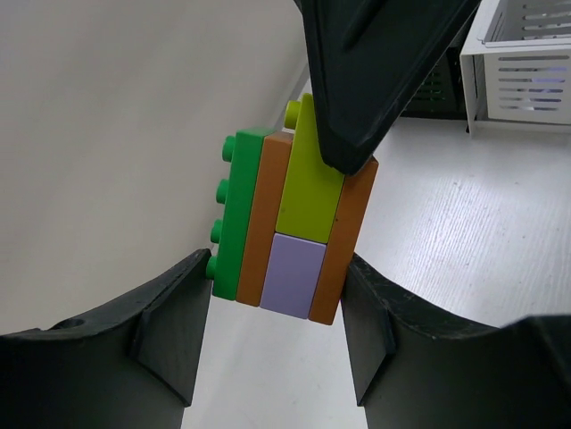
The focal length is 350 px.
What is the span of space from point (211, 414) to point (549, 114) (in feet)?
1.629

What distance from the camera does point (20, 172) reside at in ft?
1.156

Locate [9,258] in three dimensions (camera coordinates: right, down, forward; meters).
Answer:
(-0.292, 0.041, 0.361)

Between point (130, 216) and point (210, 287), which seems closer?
point (210, 287)

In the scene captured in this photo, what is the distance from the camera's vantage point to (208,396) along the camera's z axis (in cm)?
44.0

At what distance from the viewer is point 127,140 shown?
1.405 feet

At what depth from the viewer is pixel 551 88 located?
308 millimetres

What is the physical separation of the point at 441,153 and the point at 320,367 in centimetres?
28.7

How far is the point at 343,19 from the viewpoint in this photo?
3.81 inches

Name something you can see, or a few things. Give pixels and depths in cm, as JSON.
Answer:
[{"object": "white bin", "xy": [526, 71], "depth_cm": 30.2}, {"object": "black bin", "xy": [438, 89], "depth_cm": 38.4}]

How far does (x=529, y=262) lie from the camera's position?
32.7cm

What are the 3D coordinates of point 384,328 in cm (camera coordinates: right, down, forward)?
(2.2, 2.4, 7.7)

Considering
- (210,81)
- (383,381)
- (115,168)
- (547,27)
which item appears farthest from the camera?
(210,81)

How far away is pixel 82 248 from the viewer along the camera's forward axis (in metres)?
0.415

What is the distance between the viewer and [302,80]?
62.2 cm

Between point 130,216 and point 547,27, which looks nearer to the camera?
point 547,27

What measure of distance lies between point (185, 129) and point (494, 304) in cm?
42.7

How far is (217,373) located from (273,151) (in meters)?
0.408
